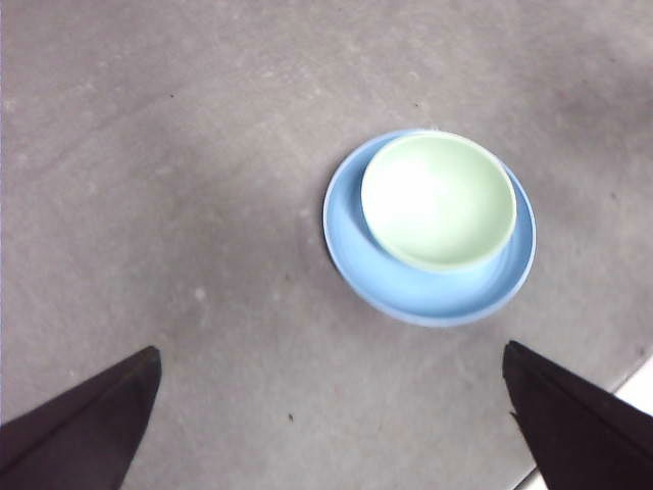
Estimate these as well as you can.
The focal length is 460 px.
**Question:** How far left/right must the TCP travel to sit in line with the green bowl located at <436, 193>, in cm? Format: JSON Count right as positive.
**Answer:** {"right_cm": 10.2}

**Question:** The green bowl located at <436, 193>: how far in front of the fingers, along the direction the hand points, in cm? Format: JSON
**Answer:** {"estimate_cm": 35.1}

